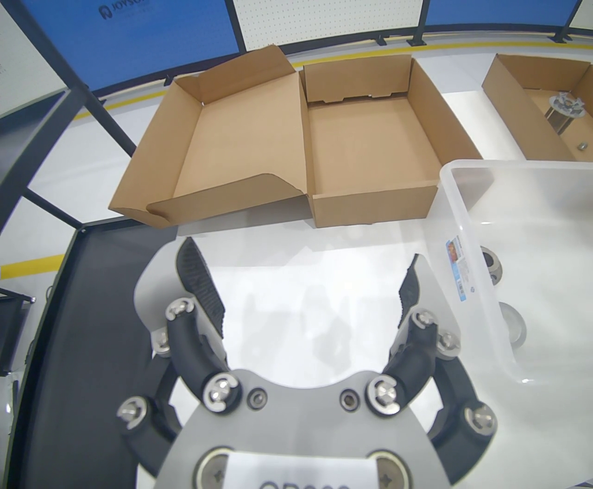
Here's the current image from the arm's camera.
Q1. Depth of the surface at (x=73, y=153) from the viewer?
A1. It's about 109.2 cm away.

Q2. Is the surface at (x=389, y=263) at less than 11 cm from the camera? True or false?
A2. False

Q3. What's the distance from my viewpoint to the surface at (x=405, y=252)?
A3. 27.0 cm.

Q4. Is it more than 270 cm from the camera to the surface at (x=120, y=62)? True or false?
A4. False

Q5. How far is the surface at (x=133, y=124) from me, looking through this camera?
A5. The camera is 115.0 cm from the surface at (x=133, y=124).

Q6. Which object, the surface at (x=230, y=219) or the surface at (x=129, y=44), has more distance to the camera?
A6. Looks like the surface at (x=129, y=44).

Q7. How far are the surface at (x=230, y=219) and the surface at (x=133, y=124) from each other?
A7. Close to 128.9 cm.

